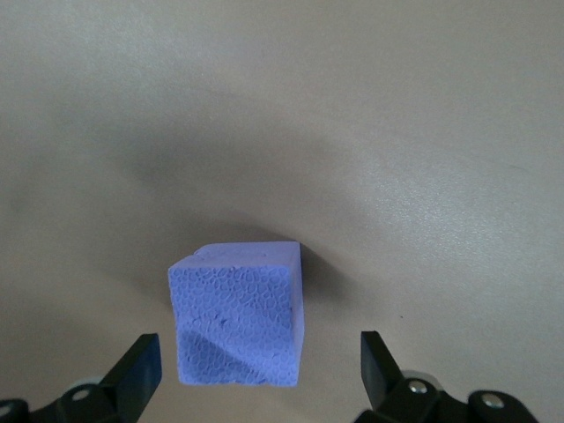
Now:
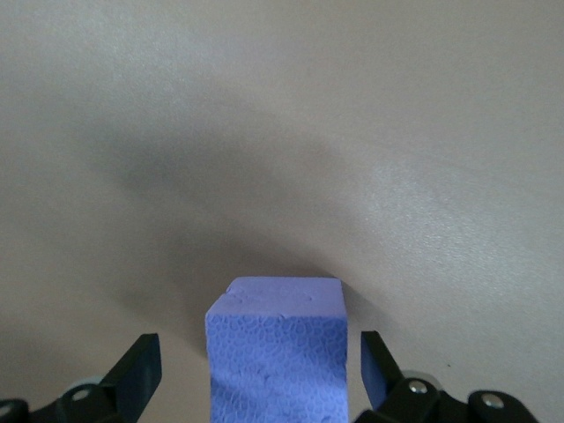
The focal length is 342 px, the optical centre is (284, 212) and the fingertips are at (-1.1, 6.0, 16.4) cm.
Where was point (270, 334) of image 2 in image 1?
[224, 283]
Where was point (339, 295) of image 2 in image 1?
[294, 253]
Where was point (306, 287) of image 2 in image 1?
[265, 248]
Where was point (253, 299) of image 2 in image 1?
[214, 257]
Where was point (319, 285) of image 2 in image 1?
[278, 246]
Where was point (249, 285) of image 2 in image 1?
[215, 249]
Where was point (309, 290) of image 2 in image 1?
[267, 250]
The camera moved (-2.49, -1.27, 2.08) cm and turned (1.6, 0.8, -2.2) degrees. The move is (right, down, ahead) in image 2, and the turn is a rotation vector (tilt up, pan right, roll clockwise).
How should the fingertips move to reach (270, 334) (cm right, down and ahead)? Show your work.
Match in image 1: (224, 283)
Lens distortion: small
Without the rotation = (224, 283) rotated by (-1.6, -0.8, 2.2) degrees = (216, 291)
Disparity in x = 216 - 270 = -54 px
Pixels from centre = 216 - 284 = -68 px
Depth = (focal length * move right - pixels from centre * move ahead) / disparity = (342 * (-2.49) - (-68) * 2.08) / (-54) = (-851.58 - (-141.44)) / (-54) = -710.14 / (-54) = 13.2 cm
Right of the camera = (x - centre x) * depth / focal length = (270 - 284) * 13.2 / 342 = -0.5 cm
Down from the camera = (y - centre y) * depth / focal length = (334 - 212) * 13.2 / 342 = 4.7 cm
Offset = (right, down, depth) - fingertips = (-0.5, 4.7, 13.2) - (-1.1, 6.0, 16.4) = (0.6, -1.3, -3.2) cm
Would closing now pinch that exact spot? maybe
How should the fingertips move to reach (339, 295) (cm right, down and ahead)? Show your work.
Match in image 1: (294, 253)
Lens distortion: small
Without the rotation = (294, 253) rotated by (-1.6, -0.8, 2.2) degrees = (287, 263)
Disparity in x = 287 - 339 = -52 px
Pixels from centre = 287 - 284 = 3 px
Depth = (focal length * move right - pixels from centre * move ahead) / disparity = (342 * (-2.49) - 3 * 2.08) / (-52) = (-851.58 - 6.24) / (-52) = -857.82 / (-52) = 16.5 cm
Right of the camera = (x - centre x) * depth / focal length = (339 - 284) * 16.5 / 342 = 2.7 cm
Down from the camera = (y - centre y) * depth / focal length = (295 - 212) * 16.5 / 342 = 4.0 cm
Offset = (right, down, depth) - fingertips = (2.7, 4.0, 16.5) - (-1.1, 6.0, 16.4) = (3.8, -2.0, 0.1) cm
Would closing now pinch that exact spot? no
